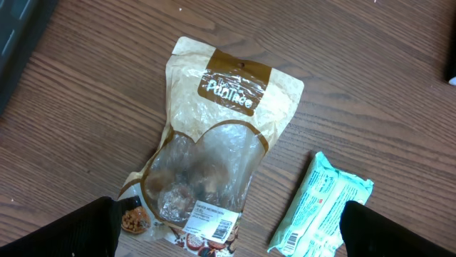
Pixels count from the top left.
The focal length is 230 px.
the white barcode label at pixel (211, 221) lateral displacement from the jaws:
left by 1.7 centimetres
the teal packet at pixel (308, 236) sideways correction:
right by 9.1 centimetres
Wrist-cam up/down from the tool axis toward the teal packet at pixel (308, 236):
down
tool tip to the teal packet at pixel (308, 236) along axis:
11.0 centimetres
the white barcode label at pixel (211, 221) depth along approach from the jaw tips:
10.0 centimetres
